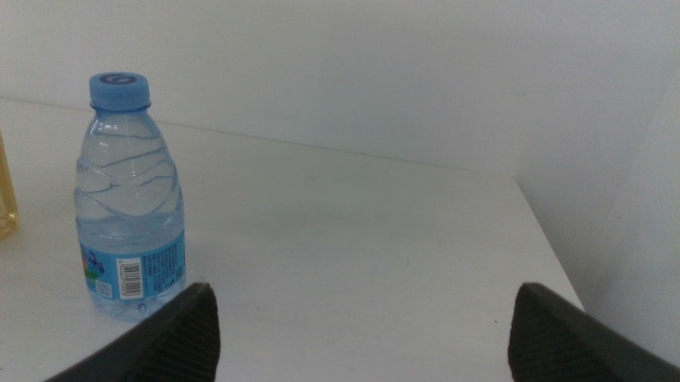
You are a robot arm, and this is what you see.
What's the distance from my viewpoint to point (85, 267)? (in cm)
31.8 cm
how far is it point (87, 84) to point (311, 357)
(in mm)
505 mm
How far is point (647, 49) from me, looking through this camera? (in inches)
22.1 in
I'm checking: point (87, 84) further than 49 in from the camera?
no
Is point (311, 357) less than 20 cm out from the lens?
no
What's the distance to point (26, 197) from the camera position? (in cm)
45.0 cm
